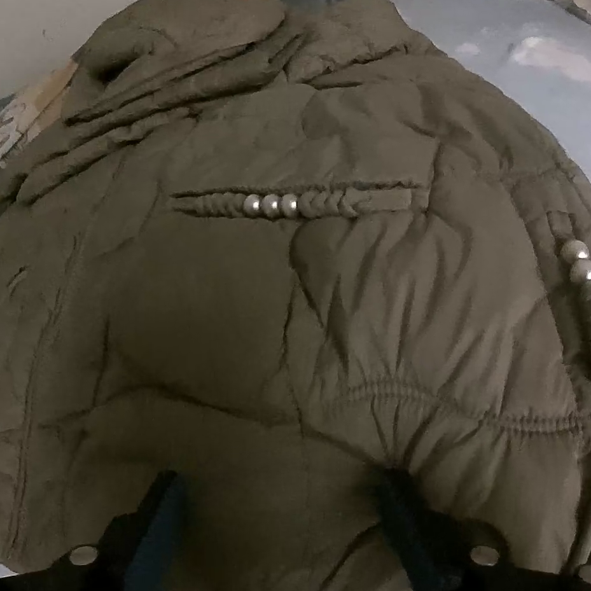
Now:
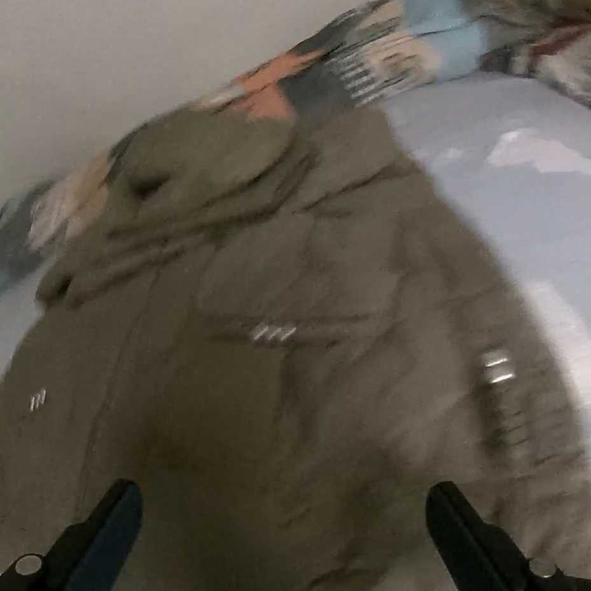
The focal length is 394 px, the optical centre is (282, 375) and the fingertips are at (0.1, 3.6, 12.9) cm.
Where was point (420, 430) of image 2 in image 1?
[492, 343]
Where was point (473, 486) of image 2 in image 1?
[560, 421]
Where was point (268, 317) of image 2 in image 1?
[263, 185]
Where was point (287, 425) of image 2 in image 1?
[303, 332]
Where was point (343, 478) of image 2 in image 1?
[390, 406]
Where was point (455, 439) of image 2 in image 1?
[532, 359]
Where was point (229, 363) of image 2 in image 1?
[213, 245]
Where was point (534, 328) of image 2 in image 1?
out of view
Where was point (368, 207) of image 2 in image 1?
[383, 78]
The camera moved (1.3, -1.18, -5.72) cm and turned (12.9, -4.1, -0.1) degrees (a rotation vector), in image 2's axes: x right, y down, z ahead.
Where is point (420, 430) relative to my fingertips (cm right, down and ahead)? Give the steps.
Same point in image 1: (492, 343)
Lens distortion: too large to triangulate
Depth by eye: about 15.8 cm
Right of the camera: about 5.8 cm
Down from the camera: about 2.3 cm
From the fingertips = (right, down, depth) - fingertips = (5.8, 2.3, 15.8) - (0.1, 3.6, 12.9) = (5.7, -1.3, 2.9) cm
Would closing now pinch that exact spot? no
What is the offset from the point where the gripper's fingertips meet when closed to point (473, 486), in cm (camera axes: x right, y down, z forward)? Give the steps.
Same point in image 1: (560, 421)
Lens distortion: too large to triangulate
Depth by eye: about 14.0 cm
Right of the camera: about 7.7 cm
Down from the camera: about 4.5 cm
From the fingertips = (right, down, depth) - fingertips = (7.7, 4.5, 14.0) - (0.1, 3.6, 12.9) = (7.6, 0.9, 1.1) cm
Would closing now pinch that exact spot? no
